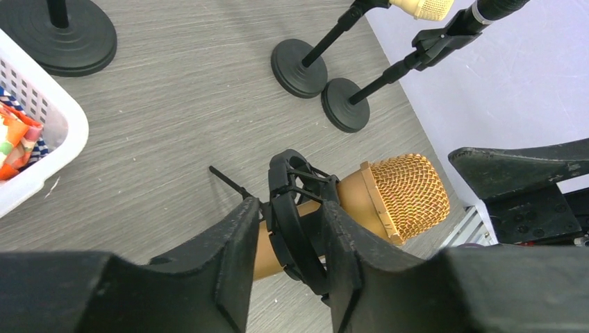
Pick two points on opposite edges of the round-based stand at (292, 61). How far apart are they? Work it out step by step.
Physical size ≈ 10.7 cm
Edge pixels: (278, 44), (319, 93)
Apparent size = sqrt((319 - 278)^2 + (93 - 44)^2) = 64 px
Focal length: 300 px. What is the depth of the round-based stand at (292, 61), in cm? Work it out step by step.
Depth = focal length * physical size / apparent size = 300 * 10.7 / 64 = 50.2 cm
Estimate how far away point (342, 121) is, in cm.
54.2
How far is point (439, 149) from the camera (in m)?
0.709
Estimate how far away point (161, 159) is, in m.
0.376
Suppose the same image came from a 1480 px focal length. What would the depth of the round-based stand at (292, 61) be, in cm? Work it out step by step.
Depth = focal length * physical size / apparent size = 1480 * 10.7 / 64 = 247.4 cm
